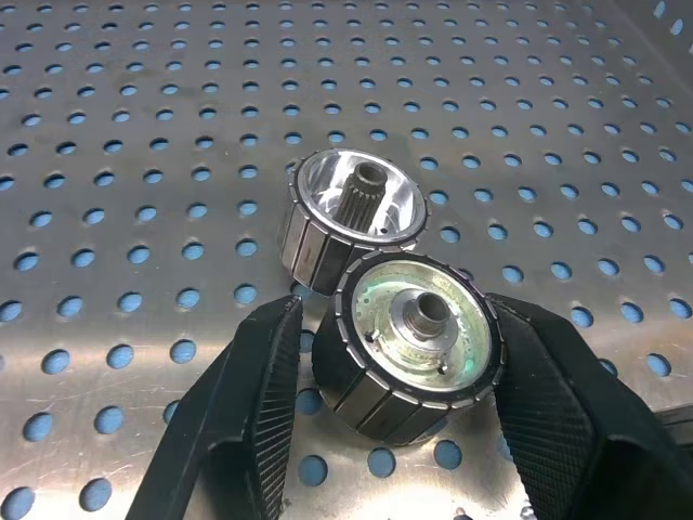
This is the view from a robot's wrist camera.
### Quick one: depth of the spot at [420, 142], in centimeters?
16.6 centimeters

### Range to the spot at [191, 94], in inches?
6.7 inches

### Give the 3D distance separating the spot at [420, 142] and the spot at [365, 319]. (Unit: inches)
3.9 inches

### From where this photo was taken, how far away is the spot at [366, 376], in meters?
0.082 meters

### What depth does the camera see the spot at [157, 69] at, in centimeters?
17.9 centimeters

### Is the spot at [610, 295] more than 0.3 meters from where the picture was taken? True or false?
False

